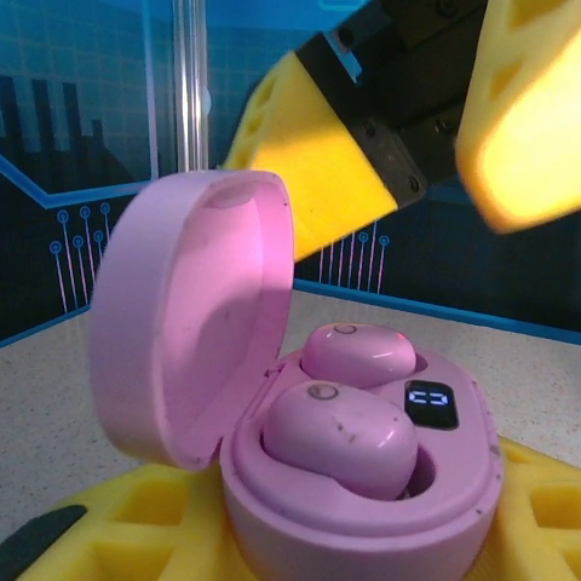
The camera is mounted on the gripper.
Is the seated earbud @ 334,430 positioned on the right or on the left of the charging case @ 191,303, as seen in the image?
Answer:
Right.
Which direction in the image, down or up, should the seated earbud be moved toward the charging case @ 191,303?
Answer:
Up.
